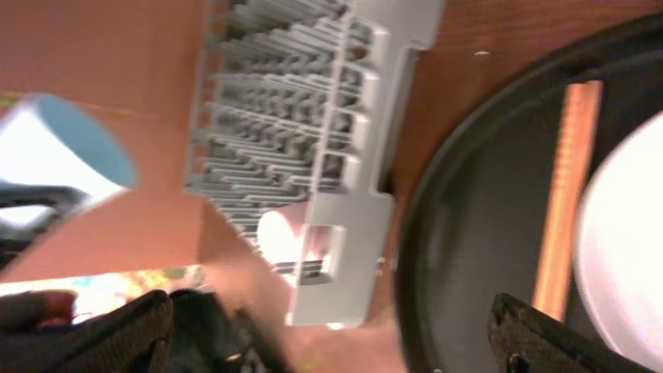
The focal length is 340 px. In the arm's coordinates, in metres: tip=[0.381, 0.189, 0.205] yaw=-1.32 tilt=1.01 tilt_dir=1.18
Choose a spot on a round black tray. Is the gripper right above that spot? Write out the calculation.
Round black tray: pixel (474, 217)
Spot straight below the gripper: (579, 260)
Gap right in the image ≈ -0.073 m
Gap up in the image ≈ 0.029 m
Image right, in the arm's axes = (cos(yaw), sin(yaw)) = (cos(-1.32), sin(-1.32)) = (0.248, -0.969)
Image up, in the arm's axes = (-sin(yaw), cos(yaw)) = (0.969, 0.248)
Move = gap right × image right + gap up × image up = -0.073 × (0.248, -0.969) + 0.029 × (0.969, 0.248) = (0.010, 0.078) m
Target = tip + move = (0.381, 0.189) + (0.010, 0.078) = (0.391, 0.267) m
Length of the move = √(0.010² + 0.078²) = 0.079 m
Lined up (within 0.02 m)? 0.079 ≥ 0.02, so no
